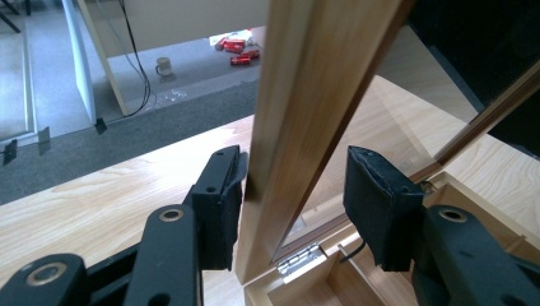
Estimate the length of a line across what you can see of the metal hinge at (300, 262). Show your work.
Real span: about 3.8 cm
Edges: (280, 274), (322, 250)
Span in the image = sqrt((322 - 280)^2 + (274 - 250)^2) = 48 px
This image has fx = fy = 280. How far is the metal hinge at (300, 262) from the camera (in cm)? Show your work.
Distance = focal length * real span / span in the image = 280 * 3.8 / 48 = 22.2 cm
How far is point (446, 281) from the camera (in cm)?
5.5
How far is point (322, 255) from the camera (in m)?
0.214
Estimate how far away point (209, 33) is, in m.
1.587
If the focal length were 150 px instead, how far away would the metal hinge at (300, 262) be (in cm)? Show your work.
Distance = focal length * real span / span in the image = 150 * 3.8 / 48 = 11.9 cm
